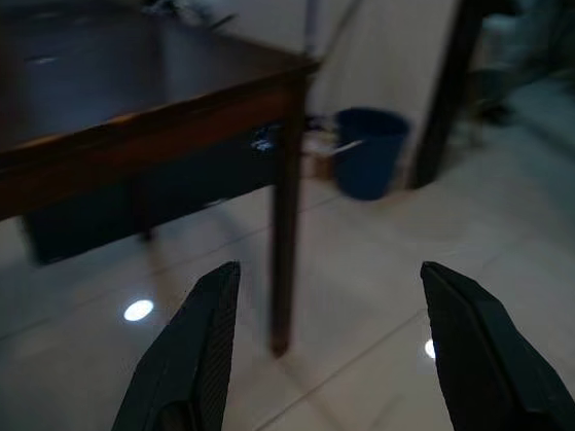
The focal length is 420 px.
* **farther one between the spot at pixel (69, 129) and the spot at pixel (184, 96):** The spot at pixel (184, 96).
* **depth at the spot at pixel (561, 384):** 0.073 meters.
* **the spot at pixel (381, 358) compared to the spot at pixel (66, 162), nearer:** The spot at pixel (66, 162).
